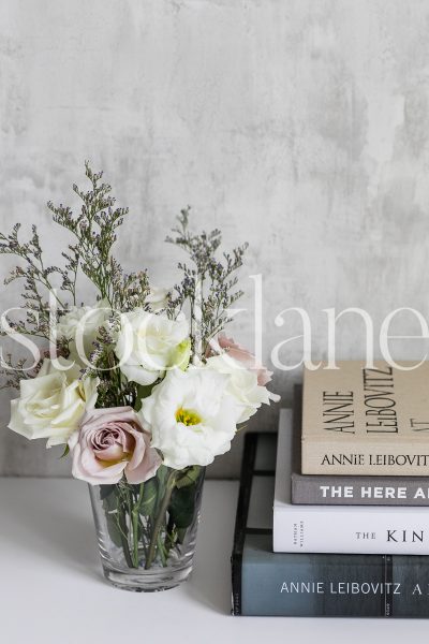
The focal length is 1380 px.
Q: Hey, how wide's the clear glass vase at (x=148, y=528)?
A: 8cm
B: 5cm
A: A: 8cm
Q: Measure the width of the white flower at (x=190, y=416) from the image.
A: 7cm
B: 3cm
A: A: 7cm
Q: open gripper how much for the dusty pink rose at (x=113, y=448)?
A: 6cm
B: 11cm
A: A: 6cm
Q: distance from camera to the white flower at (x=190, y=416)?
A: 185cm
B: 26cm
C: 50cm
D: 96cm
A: D: 96cm
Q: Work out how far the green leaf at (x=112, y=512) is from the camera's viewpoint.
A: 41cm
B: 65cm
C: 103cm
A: C: 103cm
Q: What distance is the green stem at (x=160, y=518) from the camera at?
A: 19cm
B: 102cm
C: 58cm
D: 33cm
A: B: 102cm
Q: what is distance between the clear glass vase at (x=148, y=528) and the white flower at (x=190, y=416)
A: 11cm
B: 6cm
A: A: 11cm
